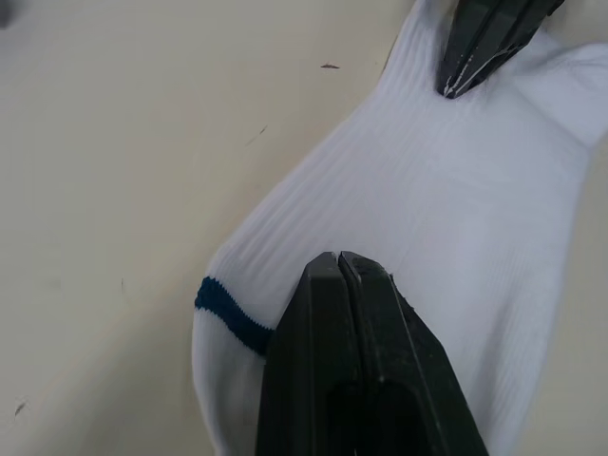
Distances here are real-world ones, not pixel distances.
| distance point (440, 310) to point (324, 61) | 101 millimetres |
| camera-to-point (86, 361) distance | 85 millimetres |
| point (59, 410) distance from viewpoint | 81 millimetres |
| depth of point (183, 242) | 100 millimetres |
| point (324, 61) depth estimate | 143 millimetres |
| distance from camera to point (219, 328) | 80 millimetres |
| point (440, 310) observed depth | 97 millimetres |
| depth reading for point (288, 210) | 99 millimetres |
